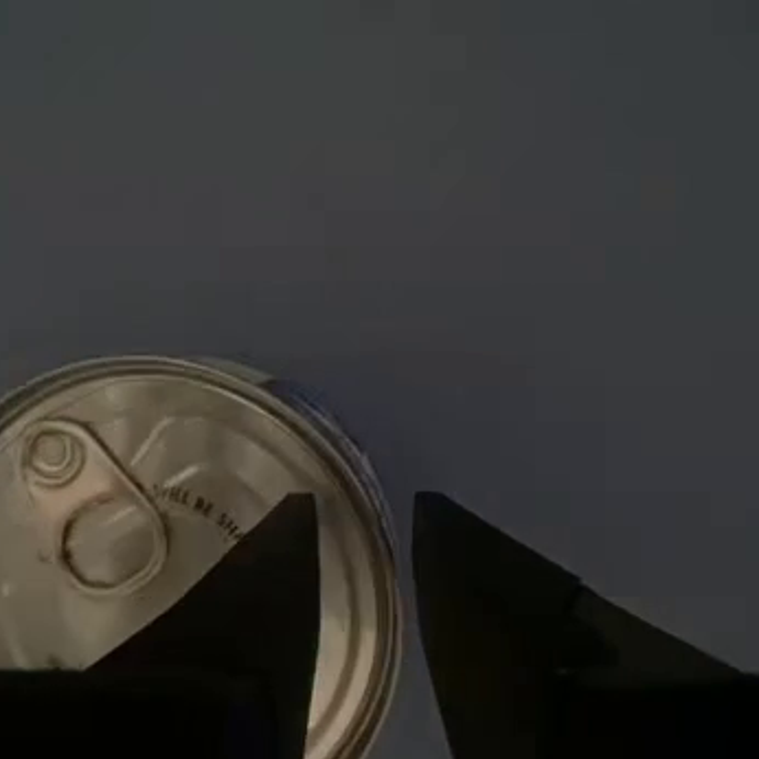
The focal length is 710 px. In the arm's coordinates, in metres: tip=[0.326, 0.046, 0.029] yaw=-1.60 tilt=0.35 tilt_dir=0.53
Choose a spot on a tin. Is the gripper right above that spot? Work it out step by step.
Tin: at (148, 560)
Where the gripper would land: (363, 519)
Offset right in the picture: about -0.032 m
Offset up in the picture: about -0.006 m
Picture right, in the arm's axes = (cos(yaw), sin(yaw)) = (cos(-1.60), sin(-1.60)) = (-0.029, -1.000)
Picture up, in the arm's axes = (-sin(yaw), cos(yaw)) = (1.000, -0.029)
Move = offset right * picture right + offset up * picture up = -0.032 * (-0.029, -1.000) + (-0.006) * (1.000, -0.029) = (-0.005, 0.032) m
New position = tip + move = (0.326, 0.046) + (-0.005, 0.032) = (0.321, 0.078) m
Length of the move = sqrt((-0.005)^2 + 0.032^2) = 0.032 m
Lined up (within 0.02 m)? 0.032 >= 0.02, so no
